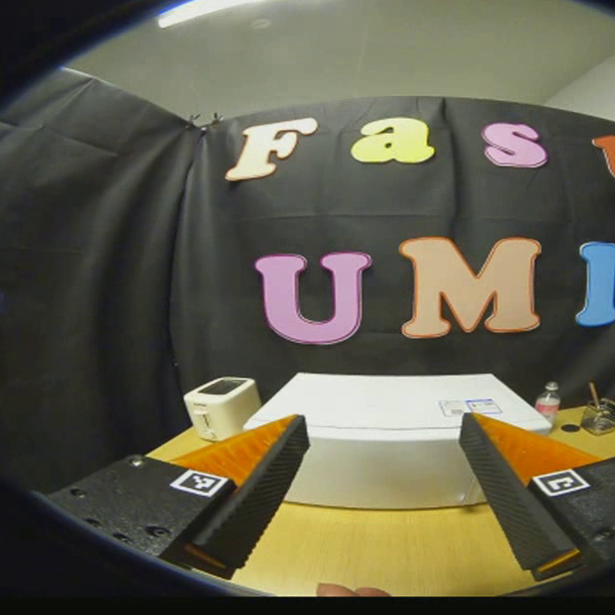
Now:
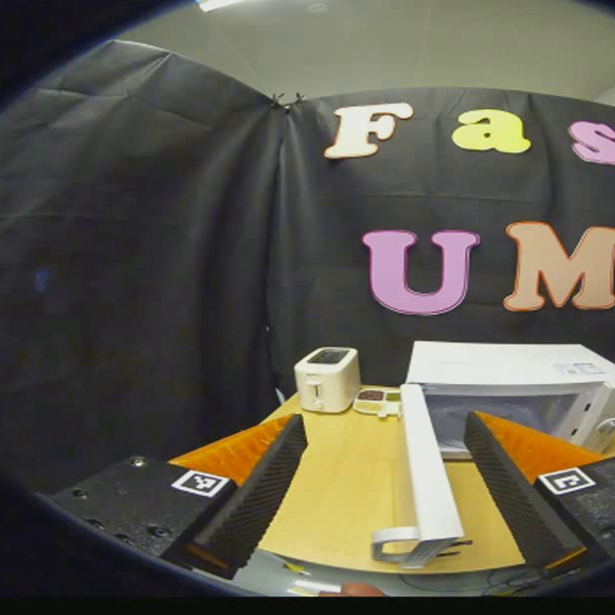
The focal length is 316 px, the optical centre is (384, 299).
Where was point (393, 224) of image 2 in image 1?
[285, 247]
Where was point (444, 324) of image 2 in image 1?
[341, 354]
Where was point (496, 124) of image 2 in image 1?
[400, 133]
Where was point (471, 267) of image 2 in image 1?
[365, 292]
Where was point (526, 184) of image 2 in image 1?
[427, 196]
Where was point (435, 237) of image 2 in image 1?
[324, 260]
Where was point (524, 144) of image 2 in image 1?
[427, 152]
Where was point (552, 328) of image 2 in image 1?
[466, 353]
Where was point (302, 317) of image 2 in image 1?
[204, 346]
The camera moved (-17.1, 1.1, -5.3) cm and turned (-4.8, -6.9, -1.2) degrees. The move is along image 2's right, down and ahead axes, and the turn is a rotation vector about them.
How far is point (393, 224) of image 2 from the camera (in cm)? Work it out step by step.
Same point in image 1: (285, 247)
Lens distortion: too large to triangulate
Depth by eye ~ 77.3 cm
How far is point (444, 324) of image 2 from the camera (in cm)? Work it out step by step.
Same point in image 1: (341, 354)
Lens distortion: too large to triangulate
Depth by eye ~ 78.9 cm
